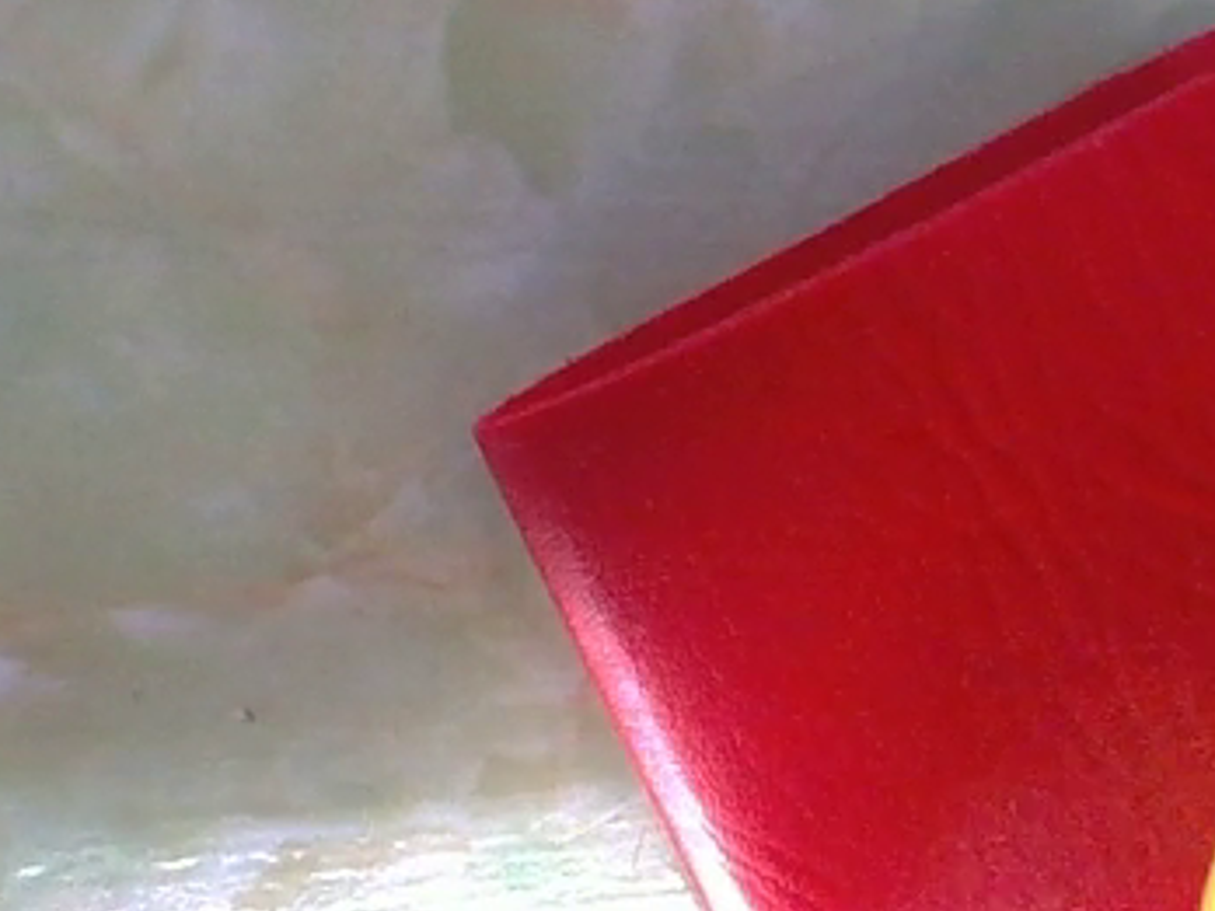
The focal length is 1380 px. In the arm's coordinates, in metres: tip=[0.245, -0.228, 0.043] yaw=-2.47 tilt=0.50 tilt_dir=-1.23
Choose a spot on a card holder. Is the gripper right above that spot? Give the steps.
Card holder: pixel (996, 675)
Going straight down, the gripper lands at: (463, 672)
Error right in the image: about 0.044 m
Error up in the image: about 0.002 m
Image right, in the arm's axes = (cos(yaw), sin(yaw)) = (cos(-2.47), sin(-2.47)) = (-0.783, -0.622)
Image up, in the arm's axes = (-sin(yaw), cos(yaw)) = (0.622, -0.783)
Move = error right * image right + error up * image up = 0.044 * (-0.783, -0.622) + 0.002 * (0.622, -0.783) = (-0.033, -0.029) m
New position = tip + move = (0.245, -0.228) + (-0.033, -0.029) = (0.212, -0.257) m
Distance to move = sqrt((-0.033)^2 + (-0.029)^2) = 0.044 m
Lined up (within 0.02 m)? 0.044 >= 0.02, so no
